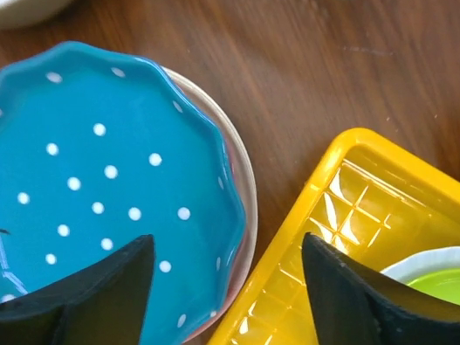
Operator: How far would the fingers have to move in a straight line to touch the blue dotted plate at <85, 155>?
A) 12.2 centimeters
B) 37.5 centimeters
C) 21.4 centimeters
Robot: A
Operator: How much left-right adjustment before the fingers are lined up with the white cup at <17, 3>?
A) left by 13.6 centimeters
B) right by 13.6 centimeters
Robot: A
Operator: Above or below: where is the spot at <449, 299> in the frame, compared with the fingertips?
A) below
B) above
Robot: A
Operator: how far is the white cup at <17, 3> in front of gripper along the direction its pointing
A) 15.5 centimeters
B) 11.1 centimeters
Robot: A
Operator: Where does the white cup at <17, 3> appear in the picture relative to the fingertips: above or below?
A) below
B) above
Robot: B
